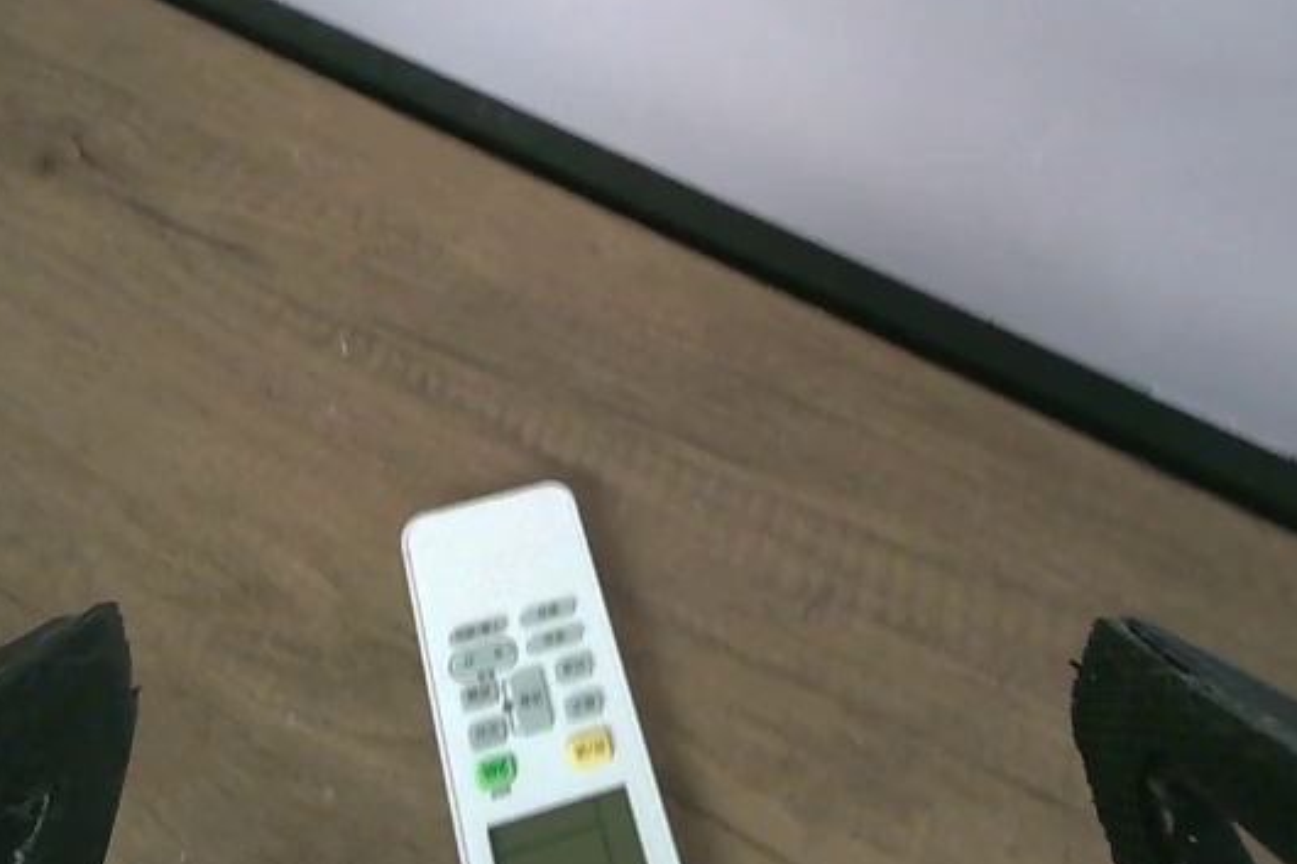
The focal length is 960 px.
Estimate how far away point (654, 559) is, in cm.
30.3
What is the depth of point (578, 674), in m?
0.27
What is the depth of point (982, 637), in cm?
29.3
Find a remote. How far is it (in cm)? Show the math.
Position in the image: (554, 799)
Edge pixels: (439, 745), (631, 697)
Apparent size = √((631 − 439)² + (745 − 697)²) = 198 px
True size ≈ 5.4 cm
Depth = focal length × true size / apparent size = 960 × 5.4 / 198 = 26.2 cm
